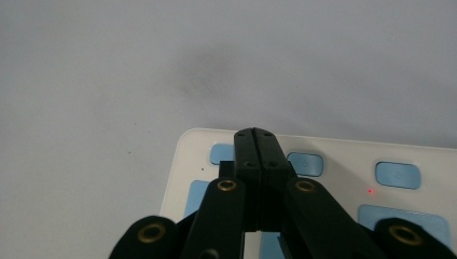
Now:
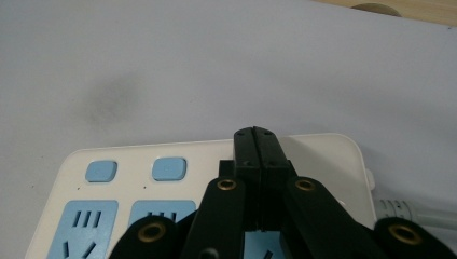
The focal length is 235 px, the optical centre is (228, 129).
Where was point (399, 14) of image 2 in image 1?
out of view
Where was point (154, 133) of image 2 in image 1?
[257, 115]
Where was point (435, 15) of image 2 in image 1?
out of view
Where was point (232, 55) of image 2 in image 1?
[343, 39]
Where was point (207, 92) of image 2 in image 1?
[316, 78]
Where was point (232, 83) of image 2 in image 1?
[345, 71]
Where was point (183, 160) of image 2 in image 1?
[319, 156]
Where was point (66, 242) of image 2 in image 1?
hidden
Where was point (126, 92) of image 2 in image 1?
[220, 66]
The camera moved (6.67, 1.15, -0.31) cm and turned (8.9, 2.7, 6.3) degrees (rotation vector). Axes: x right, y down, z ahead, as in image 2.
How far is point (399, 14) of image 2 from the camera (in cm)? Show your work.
In image 1: out of view, so can't triangulate
Depth by eye ≈ 18.7 cm
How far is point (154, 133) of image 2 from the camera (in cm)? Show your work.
In image 1: (257, 115)
Lens distortion: small
Without the rotation = (257, 115) rotated by (-8.9, -2.7, -6.3) degrees = (246, 149)
Shift in x = 246 - 154 = 92 px
Pixels from centre = 246 - 228 = 18 px
Depth = (focal length * move right - pixels from centre * move ahead) / shift = (235 * 6.67 - 18 * (-0.31)) / 92 = (1567.45 - (-5.58)) / 92 = 1573.03 / 92 = 17.1 cm
